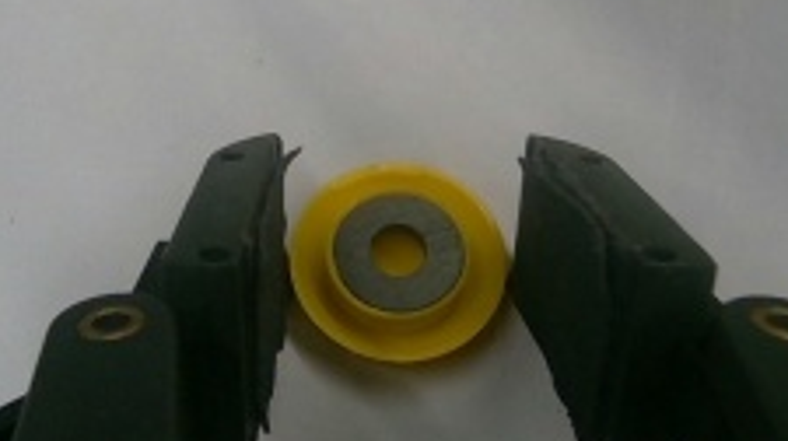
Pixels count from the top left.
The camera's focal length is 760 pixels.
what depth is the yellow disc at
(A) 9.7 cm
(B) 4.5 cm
(A) 9.7 cm

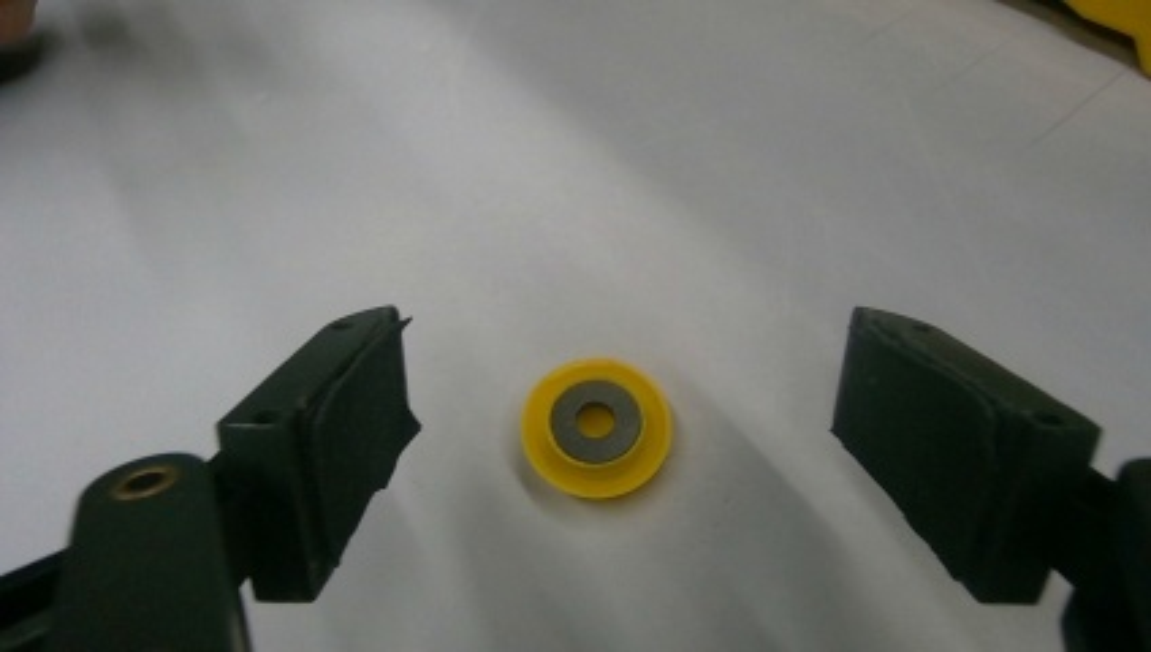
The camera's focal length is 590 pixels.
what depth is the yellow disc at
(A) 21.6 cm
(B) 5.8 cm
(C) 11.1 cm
(C) 11.1 cm

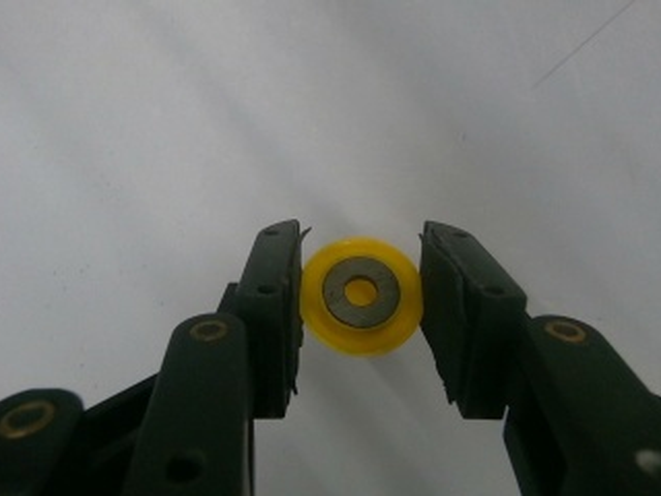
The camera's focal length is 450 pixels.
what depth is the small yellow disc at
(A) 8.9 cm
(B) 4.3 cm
(A) 8.9 cm

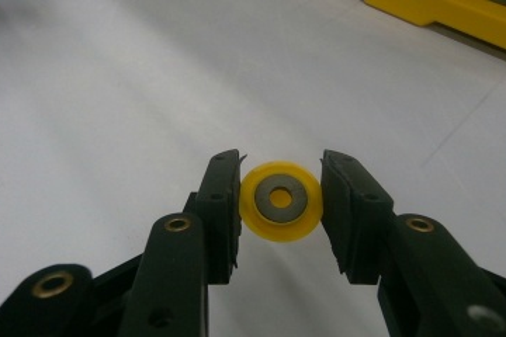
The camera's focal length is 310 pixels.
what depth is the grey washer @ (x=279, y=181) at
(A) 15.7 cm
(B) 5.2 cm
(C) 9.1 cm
(C) 9.1 cm

